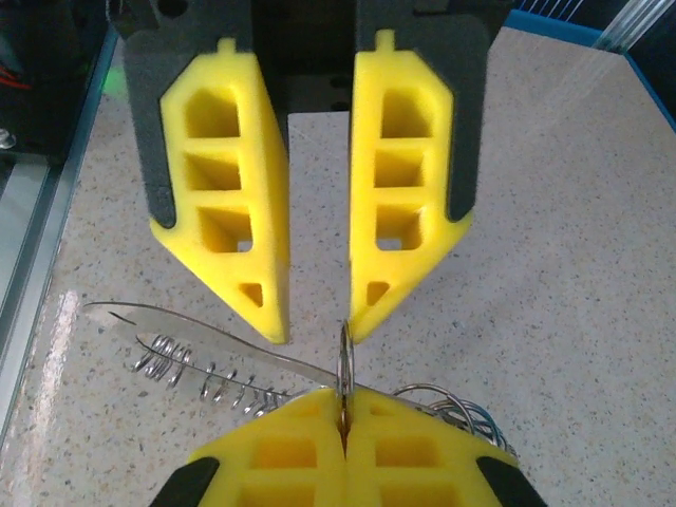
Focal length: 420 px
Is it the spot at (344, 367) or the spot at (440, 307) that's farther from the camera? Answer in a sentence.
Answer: Between the spot at (344, 367) and the spot at (440, 307), the object deeper in the scene is the spot at (440, 307).
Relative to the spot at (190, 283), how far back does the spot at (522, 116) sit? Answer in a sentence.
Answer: The spot at (522, 116) sits deeper in the scene than the spot at (190, 283), by 211 mm.
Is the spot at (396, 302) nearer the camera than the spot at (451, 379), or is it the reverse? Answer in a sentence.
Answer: Out of the spot at (396, 302) and the spot at (451, 379), closest to the camera is the spot at (396, 302).
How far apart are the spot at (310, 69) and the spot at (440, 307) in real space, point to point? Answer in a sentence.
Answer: In the real scene, the spot at (310, 69) and the spot at (440, 307) are separated by 243 mm, point to point.
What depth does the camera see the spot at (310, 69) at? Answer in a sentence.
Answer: Relative to the camera, the spot at (310, 69) sits at a depth of 116 mm.
